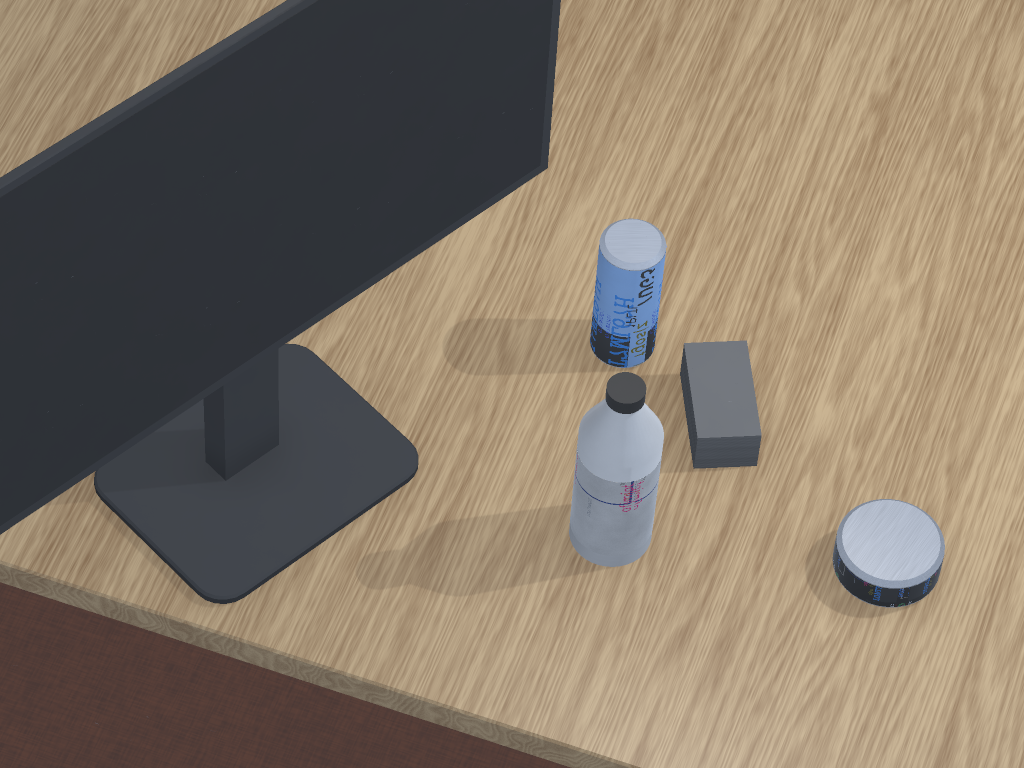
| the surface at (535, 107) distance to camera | 3.0 m. |
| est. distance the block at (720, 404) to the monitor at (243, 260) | 0.5 m. |
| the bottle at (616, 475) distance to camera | 2.9 m. |
